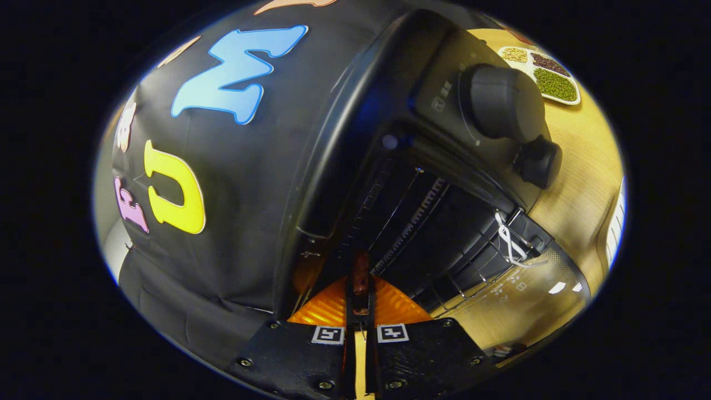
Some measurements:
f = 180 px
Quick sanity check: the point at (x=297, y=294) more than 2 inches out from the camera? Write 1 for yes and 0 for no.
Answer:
1
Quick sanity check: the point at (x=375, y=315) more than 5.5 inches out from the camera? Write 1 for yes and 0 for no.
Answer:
0
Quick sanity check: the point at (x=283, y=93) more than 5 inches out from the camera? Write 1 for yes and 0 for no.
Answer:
1
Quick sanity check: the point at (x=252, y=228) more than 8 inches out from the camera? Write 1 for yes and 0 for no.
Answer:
1
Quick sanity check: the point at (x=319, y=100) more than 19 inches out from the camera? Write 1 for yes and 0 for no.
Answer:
0
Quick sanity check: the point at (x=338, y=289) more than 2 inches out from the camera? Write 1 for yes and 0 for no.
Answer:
1
